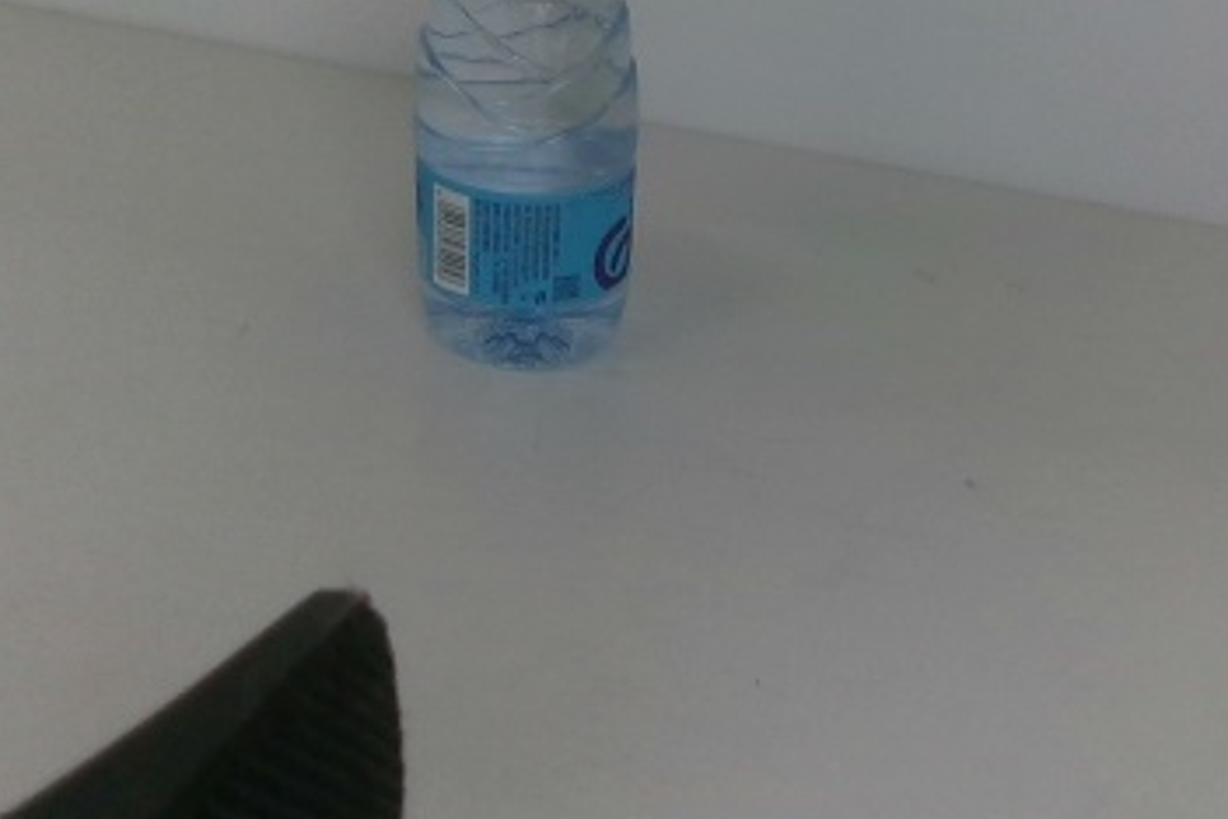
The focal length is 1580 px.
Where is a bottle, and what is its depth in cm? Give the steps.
Position in the image: (526, 78)
Edges: (418, 80), (634, 80)
Span in pixels = 634 - 418 = 216 px
Actual span ~ 6.1 cm
Depth = focal length * actual span / span in pixels = 1580 * 6.1 / 216 = 44.6 cm
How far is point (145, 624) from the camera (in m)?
0.367
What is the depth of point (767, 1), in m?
0.640
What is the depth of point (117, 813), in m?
0.083
